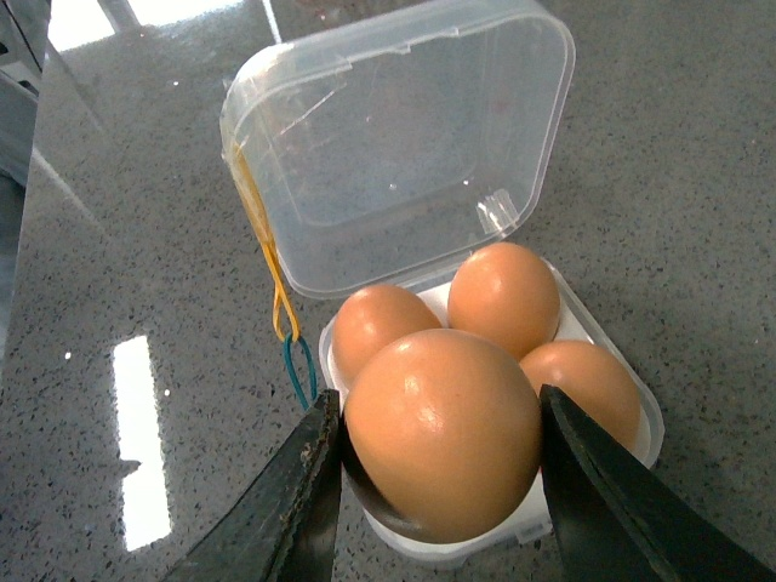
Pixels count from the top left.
[INFO] depth of the egg @ (443, 418): 0.083 m
[INFO] the egg @ (443, 418) physical width: 0.035 m
